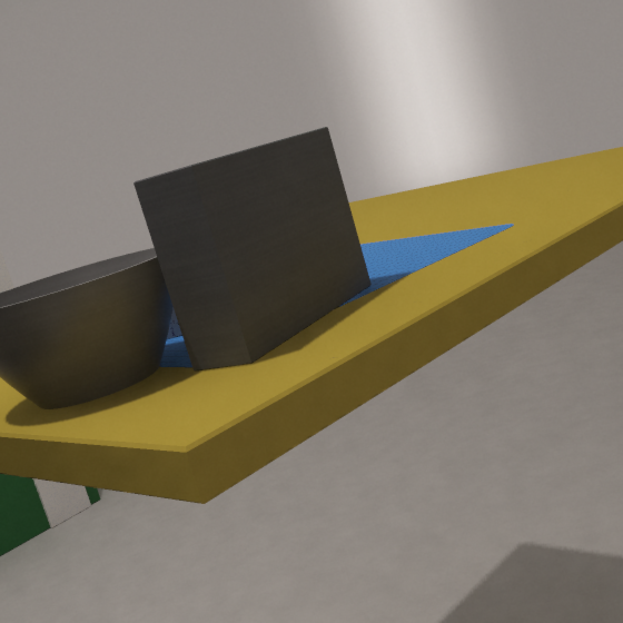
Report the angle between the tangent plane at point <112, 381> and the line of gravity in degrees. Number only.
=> 32
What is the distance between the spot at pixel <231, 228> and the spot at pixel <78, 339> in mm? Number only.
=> 113
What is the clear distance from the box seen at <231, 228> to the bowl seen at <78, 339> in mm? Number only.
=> 6
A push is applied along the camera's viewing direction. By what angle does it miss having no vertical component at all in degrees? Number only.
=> 11
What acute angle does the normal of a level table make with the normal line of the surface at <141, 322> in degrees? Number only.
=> 64
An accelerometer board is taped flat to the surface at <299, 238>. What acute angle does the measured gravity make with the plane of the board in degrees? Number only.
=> 0
